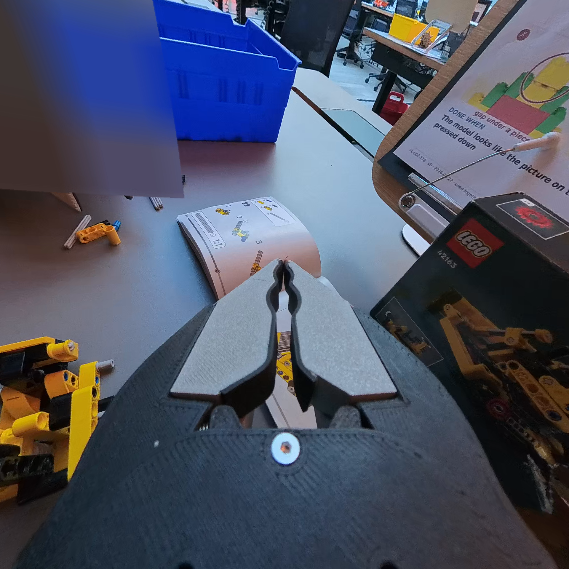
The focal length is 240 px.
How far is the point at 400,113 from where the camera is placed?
7.842 ft

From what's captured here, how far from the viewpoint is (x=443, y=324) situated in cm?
15.4

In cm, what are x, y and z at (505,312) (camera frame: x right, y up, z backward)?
(11.2, -1.4, -12.1)

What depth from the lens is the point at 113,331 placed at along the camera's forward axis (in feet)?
0.544

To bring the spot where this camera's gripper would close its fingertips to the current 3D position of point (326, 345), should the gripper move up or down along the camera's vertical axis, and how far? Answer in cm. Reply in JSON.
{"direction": "down", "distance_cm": 3.4}

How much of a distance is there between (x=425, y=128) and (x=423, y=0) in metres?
4.749

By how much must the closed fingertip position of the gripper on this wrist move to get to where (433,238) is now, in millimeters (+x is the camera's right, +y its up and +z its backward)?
(122, 24, -42)

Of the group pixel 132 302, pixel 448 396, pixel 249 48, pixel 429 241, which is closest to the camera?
pixel 448 396

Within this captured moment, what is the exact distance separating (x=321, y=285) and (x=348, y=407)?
0.188 ft

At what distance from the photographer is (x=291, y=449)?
52mm

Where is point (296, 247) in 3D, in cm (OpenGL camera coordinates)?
(1.1, 3.3, -21.5)

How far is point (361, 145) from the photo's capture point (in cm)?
44.6

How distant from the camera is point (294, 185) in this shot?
1.047 feet

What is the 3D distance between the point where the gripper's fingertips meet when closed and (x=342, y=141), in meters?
0.393

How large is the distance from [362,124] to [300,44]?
3.740 feet

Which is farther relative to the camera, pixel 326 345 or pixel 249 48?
pixel 249 48

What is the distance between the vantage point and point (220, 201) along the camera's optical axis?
27.1cm

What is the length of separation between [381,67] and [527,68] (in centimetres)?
602.0

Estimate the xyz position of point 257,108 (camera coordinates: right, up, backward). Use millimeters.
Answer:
(-37, 240, -326)

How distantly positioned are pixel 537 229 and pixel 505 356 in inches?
2.60

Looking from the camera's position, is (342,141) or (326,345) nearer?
(326,345)

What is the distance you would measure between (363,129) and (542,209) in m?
0.465

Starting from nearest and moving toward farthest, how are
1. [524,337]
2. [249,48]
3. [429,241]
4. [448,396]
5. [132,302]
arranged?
1. [448,396]
2. [524,337]
3. [132,302]
4. [429,241]
5. [249,48]

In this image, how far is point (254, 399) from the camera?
2.82 inches

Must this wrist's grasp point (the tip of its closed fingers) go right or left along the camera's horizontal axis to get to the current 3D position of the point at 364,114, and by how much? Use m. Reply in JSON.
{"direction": "right", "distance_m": 0.186}

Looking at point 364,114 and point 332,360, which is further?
point 364,114

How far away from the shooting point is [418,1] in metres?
2.905
